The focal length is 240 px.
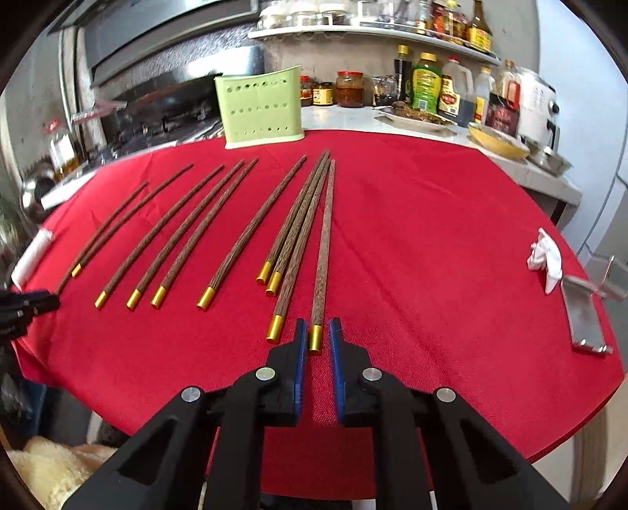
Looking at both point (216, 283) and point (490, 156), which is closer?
point (216, 283)

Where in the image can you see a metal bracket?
[585, 314]

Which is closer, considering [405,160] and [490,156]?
[405,160]

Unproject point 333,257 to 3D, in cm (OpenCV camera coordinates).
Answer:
(1.2, -0.8, 17.8)

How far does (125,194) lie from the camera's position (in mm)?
292

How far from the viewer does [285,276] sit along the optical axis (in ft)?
0.530

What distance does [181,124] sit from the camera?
58.3 centimetres

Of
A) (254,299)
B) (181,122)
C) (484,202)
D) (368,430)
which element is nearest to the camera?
(368,430)

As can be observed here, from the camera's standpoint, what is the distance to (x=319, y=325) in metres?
0.135

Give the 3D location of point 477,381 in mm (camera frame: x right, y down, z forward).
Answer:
(93, 66, 107)

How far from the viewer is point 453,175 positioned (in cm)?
28.9

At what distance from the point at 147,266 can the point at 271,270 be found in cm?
11.9

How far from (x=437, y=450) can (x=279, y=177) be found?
28.8cm

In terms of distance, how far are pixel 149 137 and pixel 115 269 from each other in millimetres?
711

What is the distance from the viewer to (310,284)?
16.1 cm

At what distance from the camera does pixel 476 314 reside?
0.139m

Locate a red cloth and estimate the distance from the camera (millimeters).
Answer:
(431, 243), 188 millimeters

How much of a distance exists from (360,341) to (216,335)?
0.086m

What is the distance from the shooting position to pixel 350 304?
150mm
